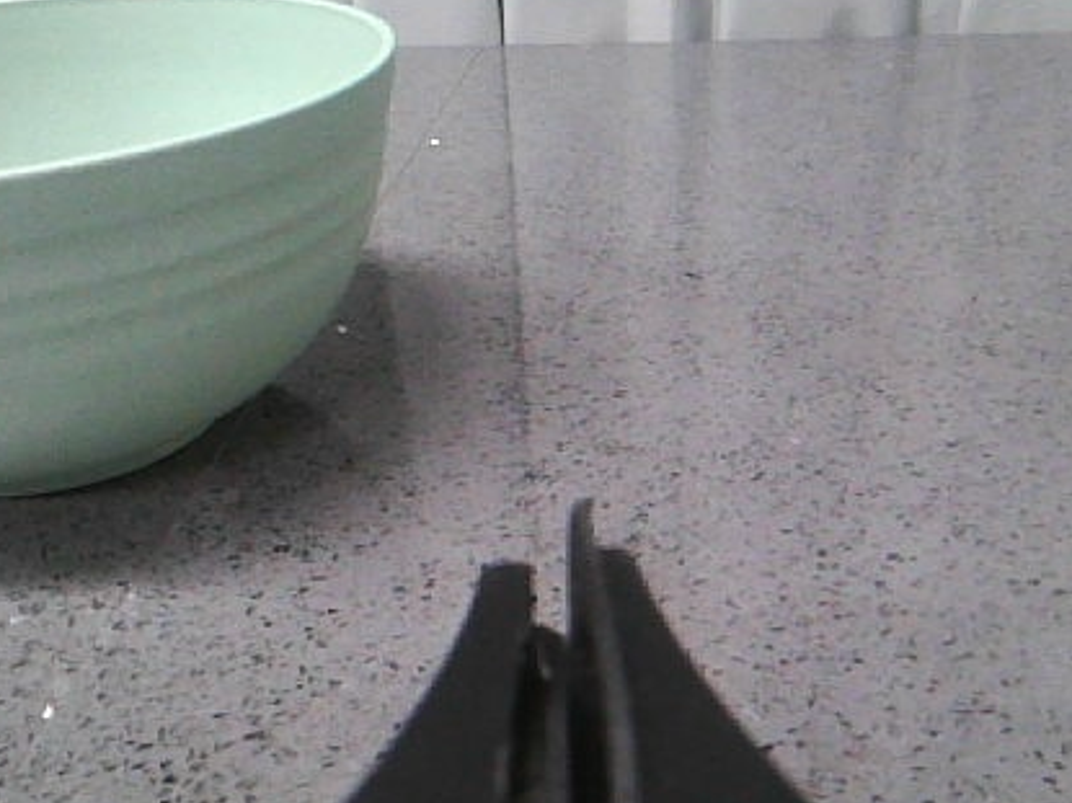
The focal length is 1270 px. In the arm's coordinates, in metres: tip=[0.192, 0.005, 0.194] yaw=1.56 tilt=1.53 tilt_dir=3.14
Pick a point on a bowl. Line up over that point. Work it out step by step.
Bowl: pixel (32, 233)
Spot straight below the gripper: below the picture
Error right in the picture ≈ -0.097 m
Error up in the picture ≈ 0.128 m
Picture right, in the arm's axes = (cos(yaw), sin(yaw)) = (cos(1.56), sin(1.56)) = (0.011, 1.000)
Picture up, in the arm's axes = (-sin(yaw), cos(yaw)) = (-1.000, 0.011)
Move = error right × picture right + error up × picture up = -0.097 × (0.011, 1.000) + 0.128 × (-1.000, 0.011) = (-0.129, -0.096) m
Target = tip + move = (0.192, 0.005) + (-0.129, -0.096) = (0.063, -0.091) m
Distance to move = √((-0.129)² + (-0.096)²) = 0.161 m
Lined up before moving (within 0.02 m)? 0.161 ≥ 0.02, so no
